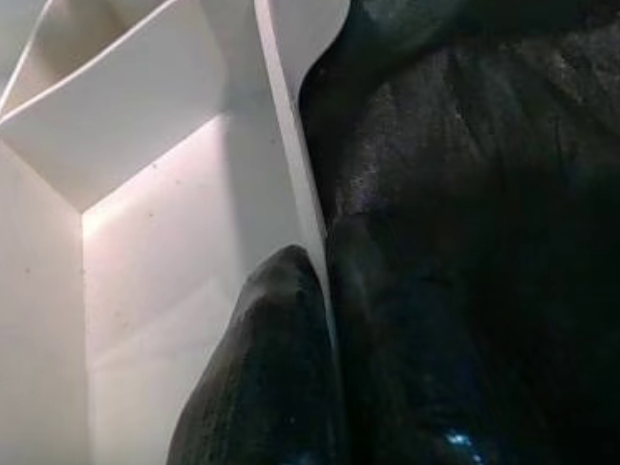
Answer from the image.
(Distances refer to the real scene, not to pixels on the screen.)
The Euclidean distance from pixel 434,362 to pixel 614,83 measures 0.079 m.
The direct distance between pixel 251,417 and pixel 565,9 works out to 0.103 m.
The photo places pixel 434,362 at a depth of 0.065 m.
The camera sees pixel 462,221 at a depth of 0.114 m.
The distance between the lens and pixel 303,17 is 0.126 m.
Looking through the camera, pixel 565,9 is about 0.128 m away.
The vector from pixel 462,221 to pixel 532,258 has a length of 0.012 m.
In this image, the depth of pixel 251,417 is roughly 0.062 m.
